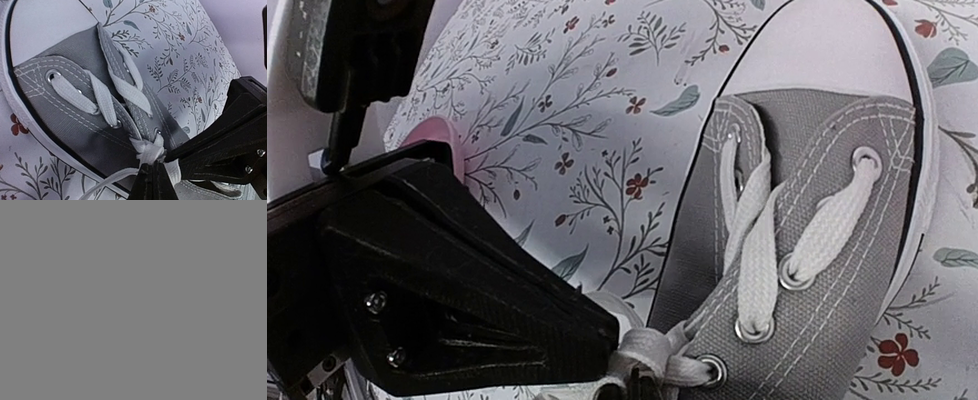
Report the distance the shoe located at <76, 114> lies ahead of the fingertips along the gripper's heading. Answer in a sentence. Projected onto the approach axis, the distance from the fingertips to the shoe located at <76, 114> comes to 1.6 cm.
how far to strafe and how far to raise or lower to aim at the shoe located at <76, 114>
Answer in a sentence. Centering the claw on the shoe located at <76, 114> means moving it 4.5 cm left and 2.7 cm up.
